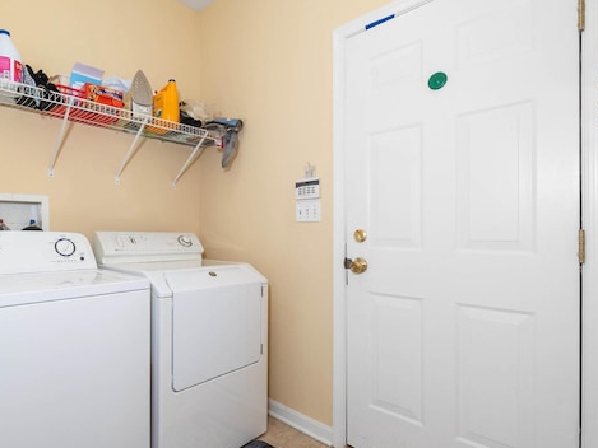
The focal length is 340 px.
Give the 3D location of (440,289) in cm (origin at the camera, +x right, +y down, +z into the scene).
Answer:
(58, 28, 144)

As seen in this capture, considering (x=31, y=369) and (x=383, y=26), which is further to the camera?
(x=383, y=26)

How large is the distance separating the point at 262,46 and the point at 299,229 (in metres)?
1.17

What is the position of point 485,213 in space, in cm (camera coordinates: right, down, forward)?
(71, -4, 135)

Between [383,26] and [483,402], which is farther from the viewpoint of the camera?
[383,26]

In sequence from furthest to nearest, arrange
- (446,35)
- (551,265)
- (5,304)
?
(446,35) → (551,265) → (5,304)

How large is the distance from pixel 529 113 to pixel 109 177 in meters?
2.13

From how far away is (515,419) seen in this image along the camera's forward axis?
4.13 feet

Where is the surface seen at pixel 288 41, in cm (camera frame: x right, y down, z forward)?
(-7, -104, 199)

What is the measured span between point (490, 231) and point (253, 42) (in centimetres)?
177

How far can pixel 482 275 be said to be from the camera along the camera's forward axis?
1.35m

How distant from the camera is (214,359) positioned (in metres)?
1.54

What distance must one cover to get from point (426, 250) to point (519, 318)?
406 millimetres

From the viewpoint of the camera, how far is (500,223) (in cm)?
132

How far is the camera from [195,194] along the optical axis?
2.49 m

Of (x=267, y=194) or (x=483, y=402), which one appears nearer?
(x=483, y=402)

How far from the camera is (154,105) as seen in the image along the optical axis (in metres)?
1.98

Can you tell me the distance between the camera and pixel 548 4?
4.12 ft

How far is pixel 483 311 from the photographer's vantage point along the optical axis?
1.35 meters

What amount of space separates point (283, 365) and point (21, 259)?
1435 millimetres

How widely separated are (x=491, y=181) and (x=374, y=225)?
505 millimetres

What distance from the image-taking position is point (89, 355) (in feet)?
3.77

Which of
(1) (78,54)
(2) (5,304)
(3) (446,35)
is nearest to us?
(2) (5,304)
